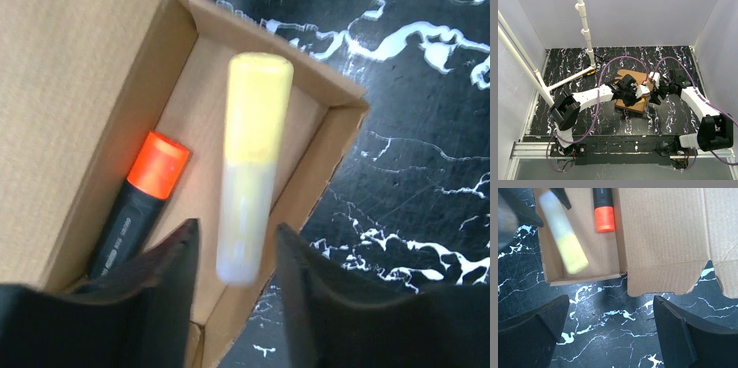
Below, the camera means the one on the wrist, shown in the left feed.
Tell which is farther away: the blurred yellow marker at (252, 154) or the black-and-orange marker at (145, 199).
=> the black-and-orange marker
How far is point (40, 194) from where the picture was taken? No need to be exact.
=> roughly 15 centimeters
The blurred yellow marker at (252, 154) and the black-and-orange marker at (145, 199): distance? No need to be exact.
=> roughly 9 centimeters
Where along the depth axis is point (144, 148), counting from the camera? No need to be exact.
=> roughly 19 centimeters
